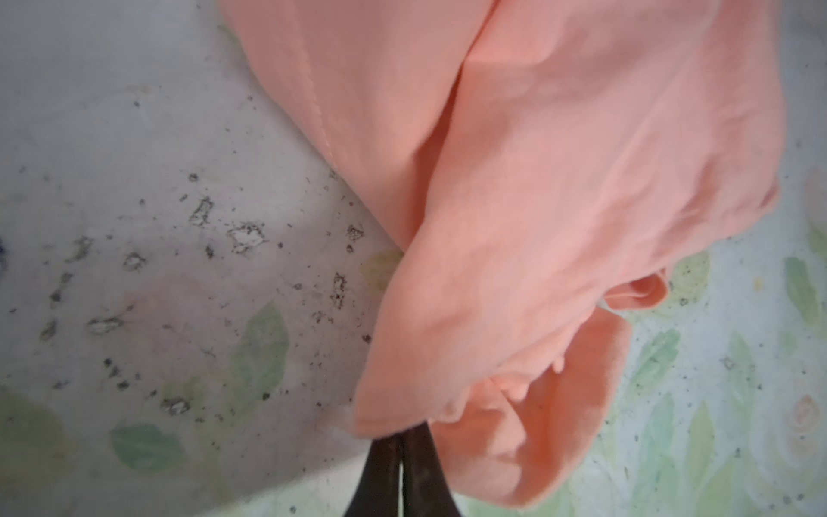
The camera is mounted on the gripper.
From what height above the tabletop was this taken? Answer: 11.2cm
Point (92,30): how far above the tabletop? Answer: 0.0cm
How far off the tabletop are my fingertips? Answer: 2.0cm
